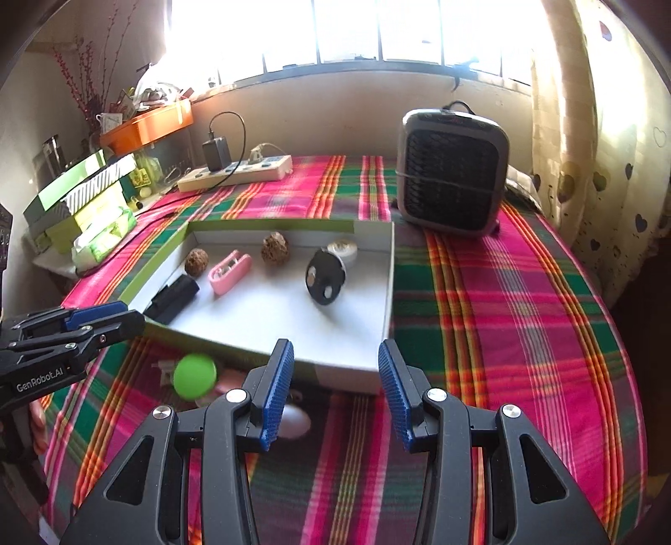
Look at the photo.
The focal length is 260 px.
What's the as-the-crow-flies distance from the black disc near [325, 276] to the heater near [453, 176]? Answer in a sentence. The actual distance between the black disc near [325, 276] and the heater near [453, 176] is close to 160 millimeters.
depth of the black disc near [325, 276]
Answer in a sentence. The camera sees the black disc near [325, 276] at a depth of 199 millimeters.
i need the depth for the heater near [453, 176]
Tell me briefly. The depth at the heater near [453, 176] is 220 millimeters.
